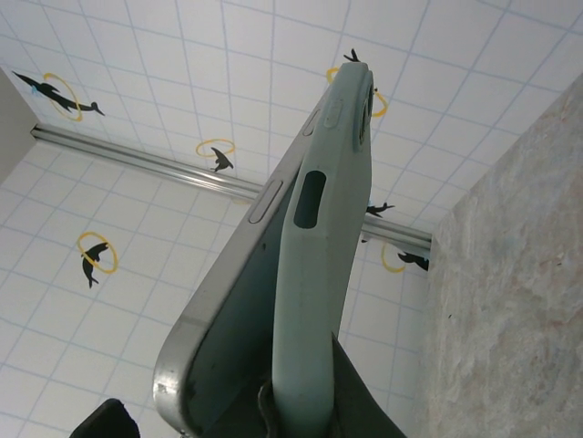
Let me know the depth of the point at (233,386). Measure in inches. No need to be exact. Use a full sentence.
Relative to the camera, the point at (233,386) sits at a depth of 3 inches.
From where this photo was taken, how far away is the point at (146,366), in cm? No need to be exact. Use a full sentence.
The camera is separated from the point at (146,366) by 65 centimeters.
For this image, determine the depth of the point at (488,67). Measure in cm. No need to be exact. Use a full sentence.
In this image, the depth of the point at (488,67) is roughly 44 centimeters.
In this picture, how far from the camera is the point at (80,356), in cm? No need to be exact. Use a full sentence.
The point at (80,356) appears at a camera distance of 65 centimeters.
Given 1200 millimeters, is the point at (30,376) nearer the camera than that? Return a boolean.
true
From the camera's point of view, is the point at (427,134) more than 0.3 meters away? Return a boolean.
true
